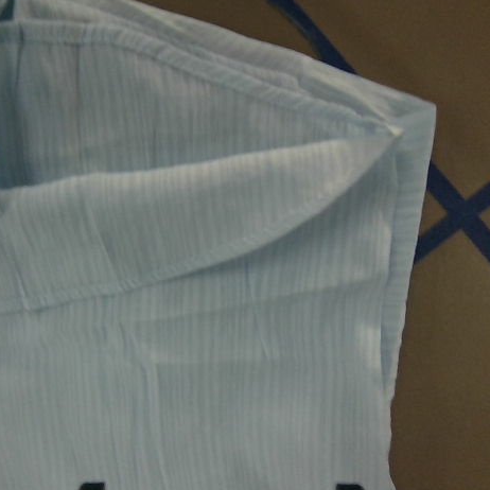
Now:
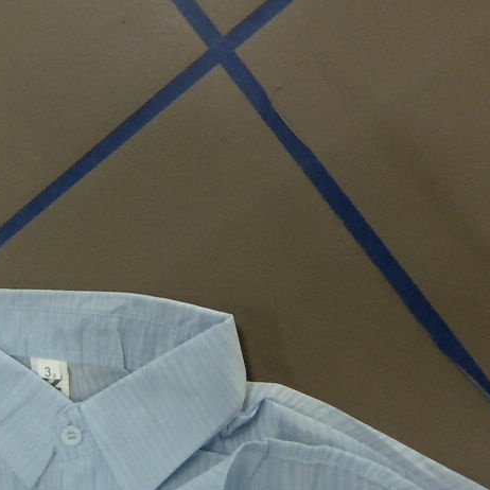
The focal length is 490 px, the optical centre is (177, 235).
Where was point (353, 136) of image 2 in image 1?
out of view
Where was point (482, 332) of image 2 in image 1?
out of view
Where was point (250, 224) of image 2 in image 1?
out of view
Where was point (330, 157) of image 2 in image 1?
out of view
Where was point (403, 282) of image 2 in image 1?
out of view
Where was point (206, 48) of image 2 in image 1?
out of view
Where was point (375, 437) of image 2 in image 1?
[127, 5]
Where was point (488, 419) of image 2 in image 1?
out of view
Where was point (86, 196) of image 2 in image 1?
out of view
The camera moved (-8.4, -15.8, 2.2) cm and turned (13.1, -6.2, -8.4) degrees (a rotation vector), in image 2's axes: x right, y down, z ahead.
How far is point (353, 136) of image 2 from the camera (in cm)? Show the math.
Match in image 1: out of view, so can't triangulate
Estimated depth ~ 25.1 cm
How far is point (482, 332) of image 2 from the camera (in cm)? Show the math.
Match in image 1: out of view, so can't triangulate
Estimated depth ~ 23.4 cm
